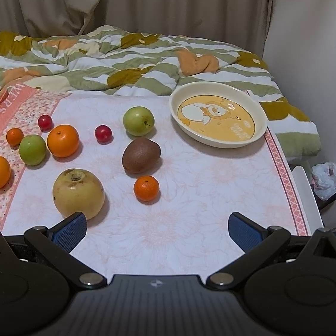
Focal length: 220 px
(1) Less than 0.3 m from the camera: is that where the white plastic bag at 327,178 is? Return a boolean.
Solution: false
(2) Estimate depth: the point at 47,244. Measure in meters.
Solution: I'd say 0.074 m.
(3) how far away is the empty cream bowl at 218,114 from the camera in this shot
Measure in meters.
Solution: 0.453 m.
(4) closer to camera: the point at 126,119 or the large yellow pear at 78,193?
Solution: The closer one is the large yellow pear at 78,193.
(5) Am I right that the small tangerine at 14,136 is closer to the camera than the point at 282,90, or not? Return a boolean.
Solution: true
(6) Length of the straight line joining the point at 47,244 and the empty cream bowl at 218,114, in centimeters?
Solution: roughly 43.3 cm
